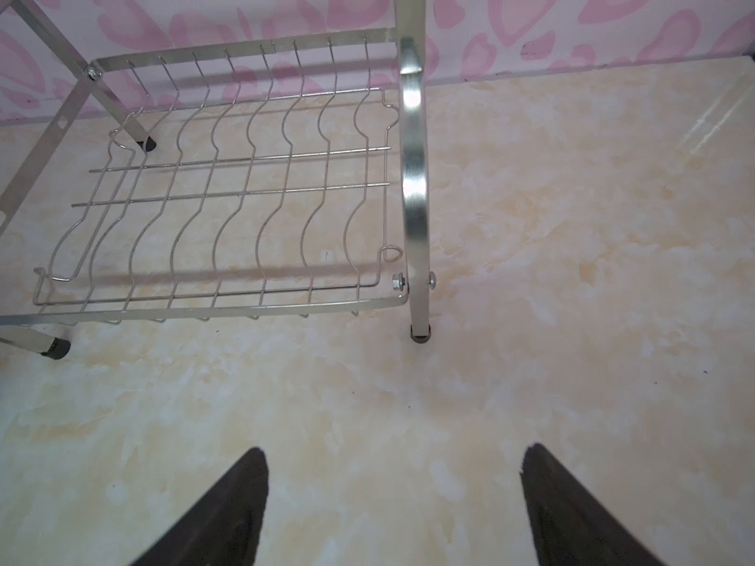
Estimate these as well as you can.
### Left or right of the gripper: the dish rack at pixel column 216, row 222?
Left.

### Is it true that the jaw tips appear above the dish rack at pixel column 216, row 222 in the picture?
No.

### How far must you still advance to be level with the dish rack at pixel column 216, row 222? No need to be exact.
25cm.

